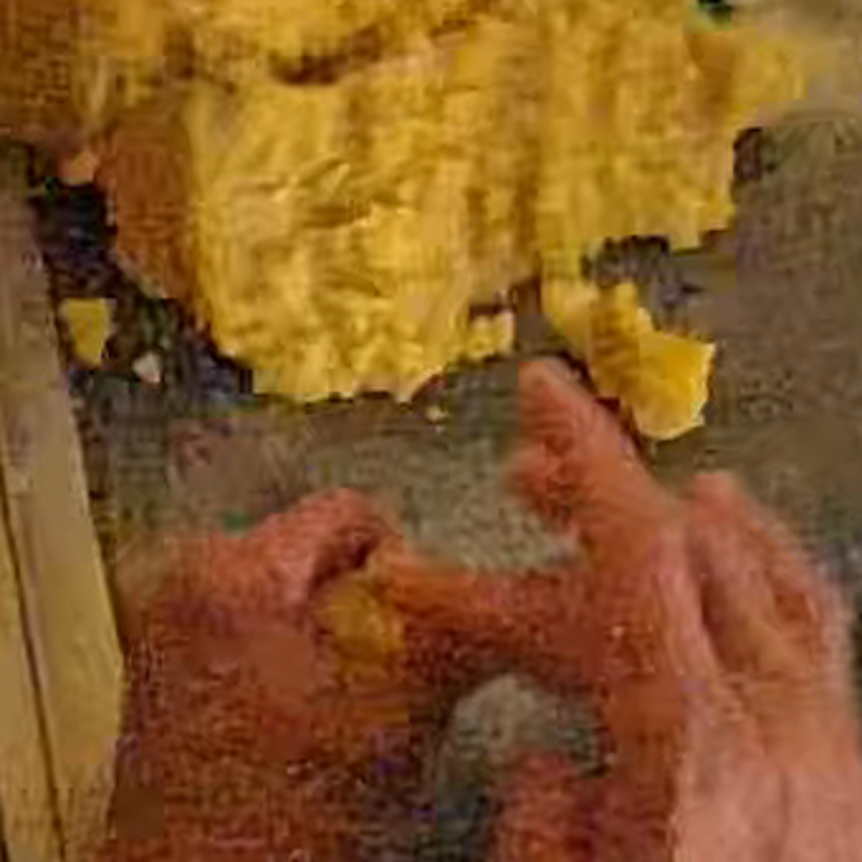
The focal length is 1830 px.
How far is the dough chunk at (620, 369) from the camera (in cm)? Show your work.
Opposite edges: (548, 279), (698, 429)
Physical size ≈ 6.1 cm
Size in the image = sqrt((698 - 548)^2 + (429 - 279)^2) = 212 px
Depth = focal length * physical size / size in the image = 1830 * 6.1 / 212 = 52.7 cm
